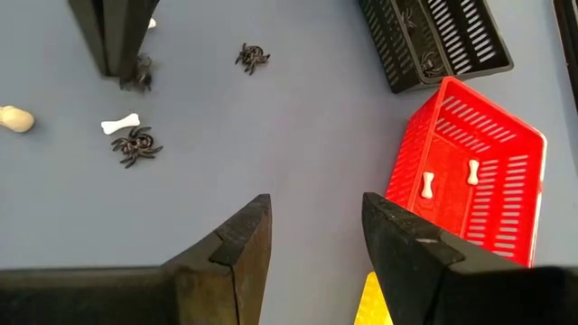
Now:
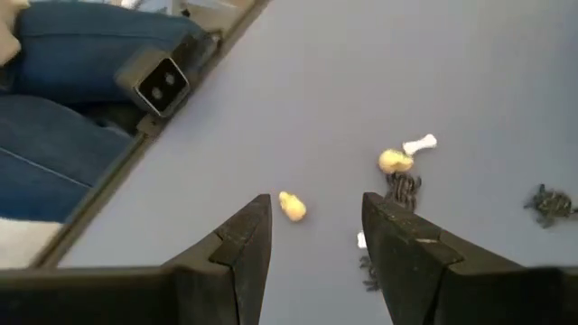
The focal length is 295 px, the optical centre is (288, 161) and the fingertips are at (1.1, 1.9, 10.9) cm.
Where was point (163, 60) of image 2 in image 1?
out of view
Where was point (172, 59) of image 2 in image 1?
out of view
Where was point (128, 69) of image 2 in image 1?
out of view
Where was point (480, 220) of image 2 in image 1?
[206, 81]
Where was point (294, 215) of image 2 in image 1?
[19, 126]
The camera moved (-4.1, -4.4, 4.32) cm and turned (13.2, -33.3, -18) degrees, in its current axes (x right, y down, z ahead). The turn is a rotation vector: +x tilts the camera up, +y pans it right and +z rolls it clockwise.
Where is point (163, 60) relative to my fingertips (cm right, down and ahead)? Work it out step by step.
Match in image 1: out of view, so can't triangulate
Estimated depth: about 24.8 cm
Right of the camera = (x - centre x) * depth / focal length = (163 - 288) * 24.8 / 295 = -10.5 cm
Down from the camera = (y - centre y) * depth / focal length = (60 - 161) * 24.8 / 295 = -8.5 cm
From the fingertips = (right, down, depth) - fingertips = (-10.5, -8.5, 24.8) - (1.1, 1.9, 10.9) = (-11.6, -10.4, 13.9) cm
Between the fingers? no
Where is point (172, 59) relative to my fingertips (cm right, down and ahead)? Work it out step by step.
Match in image 1: out of view, so can't triangulate
Estimated depth: about 26.6 cm
Right of the camera = (x - centre x) * depth / focal length = (172 - 288) * 26.6 / 295 = -10.5 cm
Down from the camera = (y - centre y) * depth / focal length = (59 - 161) * 26.6 / 295 = -9.2 cm
From the fingertips = (right, down, depth) - fingertips = (-10.5, -9.2, 26.6) - (1.1, 1.9, 10.9) = (-11.6, -11.1, 15.7) cm
Between the fingers? no
